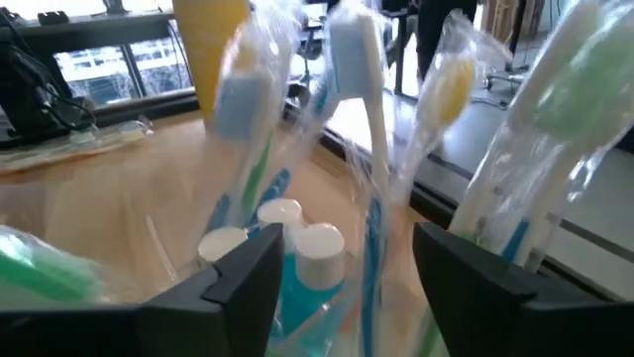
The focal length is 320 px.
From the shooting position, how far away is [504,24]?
3.952m

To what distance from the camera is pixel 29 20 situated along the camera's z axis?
2.506 feet

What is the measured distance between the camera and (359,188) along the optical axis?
34.7 centimetres

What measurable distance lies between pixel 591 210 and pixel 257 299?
2.030 meters

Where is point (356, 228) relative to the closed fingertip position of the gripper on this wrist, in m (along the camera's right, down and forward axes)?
(0.019, 0.028, 0.184)

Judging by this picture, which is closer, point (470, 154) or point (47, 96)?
point (47, 96)

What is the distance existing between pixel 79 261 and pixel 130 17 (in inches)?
33.11

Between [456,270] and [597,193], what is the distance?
2.157 metres

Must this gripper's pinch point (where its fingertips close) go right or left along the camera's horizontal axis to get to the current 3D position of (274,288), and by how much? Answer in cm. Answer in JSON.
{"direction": "left", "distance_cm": 2.4}

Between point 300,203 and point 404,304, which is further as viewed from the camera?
point 300,203

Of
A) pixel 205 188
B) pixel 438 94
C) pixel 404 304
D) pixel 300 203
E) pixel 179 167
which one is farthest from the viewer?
pixel 179 167

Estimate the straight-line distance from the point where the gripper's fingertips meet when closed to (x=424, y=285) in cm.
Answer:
2.7

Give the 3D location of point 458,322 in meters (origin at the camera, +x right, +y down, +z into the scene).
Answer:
(0.033, 0.036, 0.079)

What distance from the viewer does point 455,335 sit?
8.0cm

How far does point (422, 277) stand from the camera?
0.097 metres

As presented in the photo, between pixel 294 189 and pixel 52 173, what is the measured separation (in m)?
0.340

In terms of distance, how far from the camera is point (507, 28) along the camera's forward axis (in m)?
3.938

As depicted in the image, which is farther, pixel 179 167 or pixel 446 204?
pixel 179 167

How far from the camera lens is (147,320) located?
0.035m

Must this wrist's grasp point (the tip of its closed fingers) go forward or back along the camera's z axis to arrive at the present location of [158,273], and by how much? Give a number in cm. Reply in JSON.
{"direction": "forward", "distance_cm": 15.1}

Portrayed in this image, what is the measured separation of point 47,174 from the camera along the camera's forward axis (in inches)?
16.69

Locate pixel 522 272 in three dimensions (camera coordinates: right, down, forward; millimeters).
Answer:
(43, 21, 69)

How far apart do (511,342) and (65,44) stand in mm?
1054

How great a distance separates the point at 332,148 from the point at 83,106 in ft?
1.531

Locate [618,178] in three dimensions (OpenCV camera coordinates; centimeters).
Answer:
(166.8, 0.7, 179.3)

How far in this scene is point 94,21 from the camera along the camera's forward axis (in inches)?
31.81

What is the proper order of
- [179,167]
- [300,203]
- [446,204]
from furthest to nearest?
1. [179,167]
2. [300,203]
3. [446,204]
